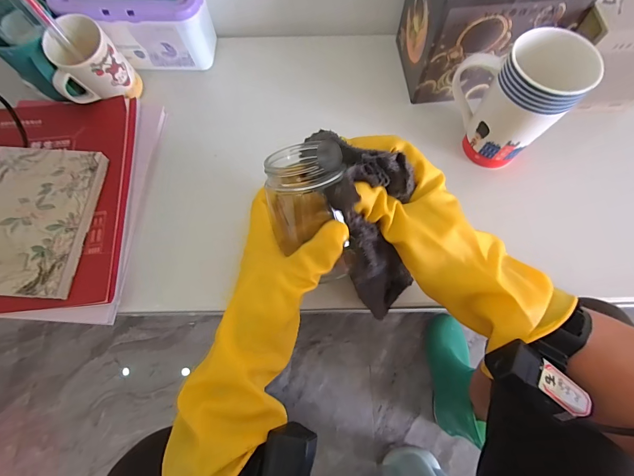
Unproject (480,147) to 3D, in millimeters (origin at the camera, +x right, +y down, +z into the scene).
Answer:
(208, -114, 406)

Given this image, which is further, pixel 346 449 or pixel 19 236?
pixel 346 449

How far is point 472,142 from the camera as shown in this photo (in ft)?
1.36

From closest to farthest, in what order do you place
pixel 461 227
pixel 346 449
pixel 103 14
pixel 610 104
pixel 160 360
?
pixel 461 227, pixel 103 14, pixel 610 104, pixel 346 449, pixel 160 360

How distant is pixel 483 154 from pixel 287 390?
2.009 feet

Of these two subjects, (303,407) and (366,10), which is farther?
(303,407)

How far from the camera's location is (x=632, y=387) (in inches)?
9.07

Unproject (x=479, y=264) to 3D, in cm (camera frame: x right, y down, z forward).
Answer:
(12.5, 2.0, 24.5)

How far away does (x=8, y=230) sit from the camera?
0.38 m

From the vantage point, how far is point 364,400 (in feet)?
2.34

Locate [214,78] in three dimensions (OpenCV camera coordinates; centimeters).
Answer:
(-15.4, -24.0, 49.4)

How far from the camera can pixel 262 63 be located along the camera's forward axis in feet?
1.67

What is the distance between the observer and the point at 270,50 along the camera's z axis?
0.51 m

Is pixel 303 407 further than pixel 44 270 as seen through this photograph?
Yes

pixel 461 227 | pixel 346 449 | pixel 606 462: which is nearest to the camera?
pixel 461 227

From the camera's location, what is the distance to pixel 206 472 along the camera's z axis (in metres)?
0.21

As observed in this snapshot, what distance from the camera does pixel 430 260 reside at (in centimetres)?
24.5

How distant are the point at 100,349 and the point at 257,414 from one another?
715 mm

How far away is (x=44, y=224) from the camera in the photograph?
14.88 inches

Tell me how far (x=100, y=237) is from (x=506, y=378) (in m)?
0.44

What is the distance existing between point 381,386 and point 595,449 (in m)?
0.47

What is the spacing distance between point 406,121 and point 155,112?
0.36m

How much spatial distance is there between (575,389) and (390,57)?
0.48 m
